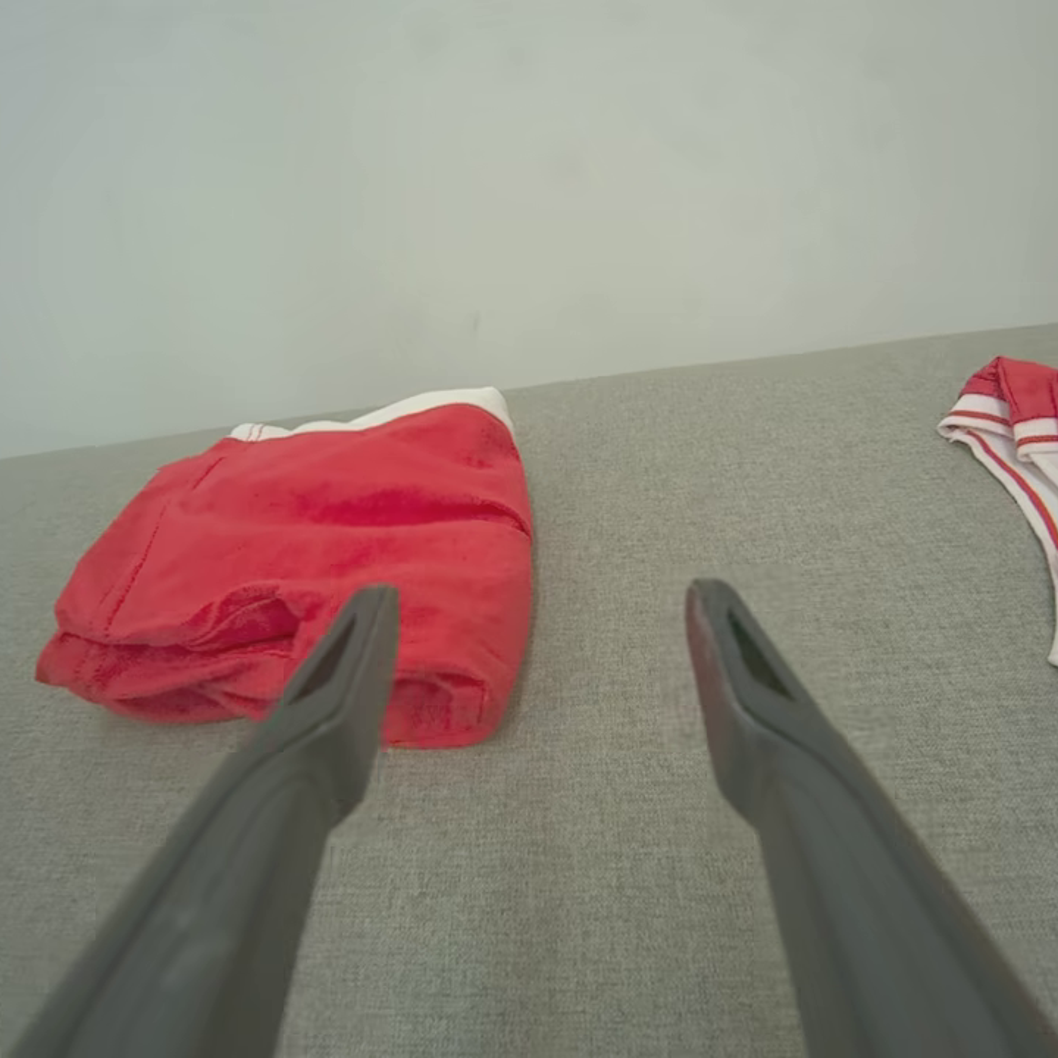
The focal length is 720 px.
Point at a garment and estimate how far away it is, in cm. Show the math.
Pixel: (307, 512)
Opposite edges: (75, 567), (529, 567)
Span in the image = 529 - 75 = 454 px
Real span: about 16.7 cm
Distance = focal length * real span / span in the image = 720 * 16.7 / 454 = 26.5 cm
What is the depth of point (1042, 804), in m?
0.19
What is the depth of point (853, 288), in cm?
57.9
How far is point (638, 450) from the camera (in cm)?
35.5
